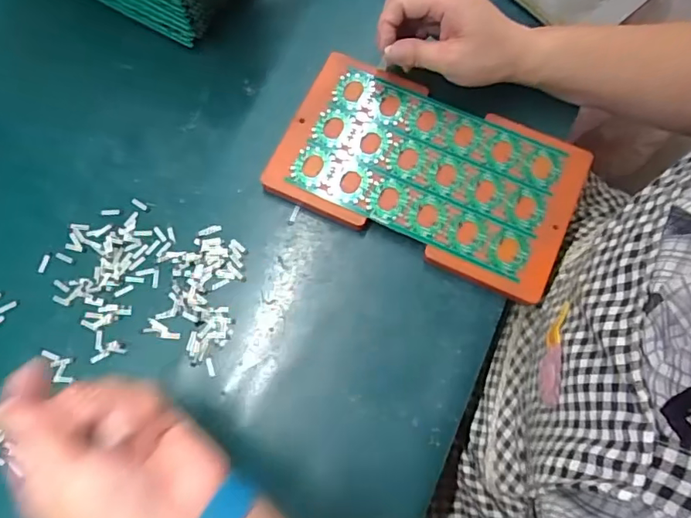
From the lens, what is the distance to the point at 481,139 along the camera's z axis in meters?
0.430

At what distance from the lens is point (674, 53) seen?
41.3cm

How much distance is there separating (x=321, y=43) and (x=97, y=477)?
15.77 inches

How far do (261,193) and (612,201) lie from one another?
368 mm

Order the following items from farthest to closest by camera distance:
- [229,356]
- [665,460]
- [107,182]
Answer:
[107,182], [229,356], [665,460]

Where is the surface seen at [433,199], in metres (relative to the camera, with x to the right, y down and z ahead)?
(0.070, -0.047, 0.416)

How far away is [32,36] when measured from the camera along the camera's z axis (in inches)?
18.62

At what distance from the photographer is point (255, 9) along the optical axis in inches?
19.21

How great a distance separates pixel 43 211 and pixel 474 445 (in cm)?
40.5

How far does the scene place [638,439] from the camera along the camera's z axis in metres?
0.232

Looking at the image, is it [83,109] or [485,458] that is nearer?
[485,458]

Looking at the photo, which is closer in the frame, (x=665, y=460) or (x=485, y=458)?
(x=665, y=460)

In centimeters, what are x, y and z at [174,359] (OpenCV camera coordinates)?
(-13.1, 7.7, 39.8)

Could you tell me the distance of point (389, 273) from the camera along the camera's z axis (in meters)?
0.419

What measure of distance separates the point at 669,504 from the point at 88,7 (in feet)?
1.824

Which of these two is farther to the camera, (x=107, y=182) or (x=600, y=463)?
(x=107, y=182)

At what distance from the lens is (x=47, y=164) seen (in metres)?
0.448

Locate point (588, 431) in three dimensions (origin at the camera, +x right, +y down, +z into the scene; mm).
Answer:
(126, 89, 271)

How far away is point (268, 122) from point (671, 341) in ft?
1.159

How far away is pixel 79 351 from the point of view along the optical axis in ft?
1.318

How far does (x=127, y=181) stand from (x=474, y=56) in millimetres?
300

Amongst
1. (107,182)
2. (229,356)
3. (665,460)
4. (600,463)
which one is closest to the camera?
(665,460)

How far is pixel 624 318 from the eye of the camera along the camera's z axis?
0.872 ft
